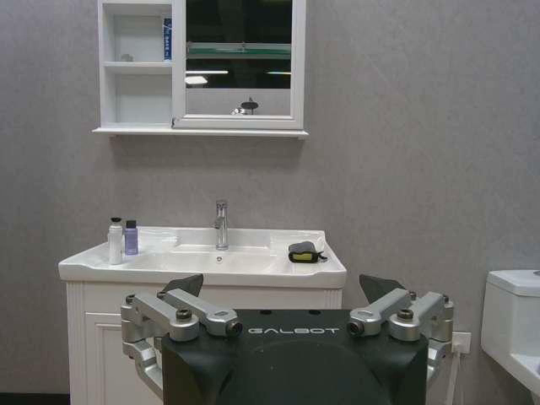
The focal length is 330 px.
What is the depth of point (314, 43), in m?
1.25
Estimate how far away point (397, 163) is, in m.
1.29
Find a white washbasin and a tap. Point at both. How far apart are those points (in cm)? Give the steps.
White washbasin: pixel (171, 252), depth ≈ 121.9 cm
Tap: pixel (220, 224), depth ≈ 119.1 cm
Gap across the image ≈ 21.6 cm
Depth gap = 121.9 − 119.1 = 2.8 cm
Straight-line distance = √(gap across the image² + depth gap²) = √(21.6² + 2.8²) = 21.8 cm
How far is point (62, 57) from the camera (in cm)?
128.7
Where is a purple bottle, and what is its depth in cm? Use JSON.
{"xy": [132, 235], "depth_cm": 113.2}
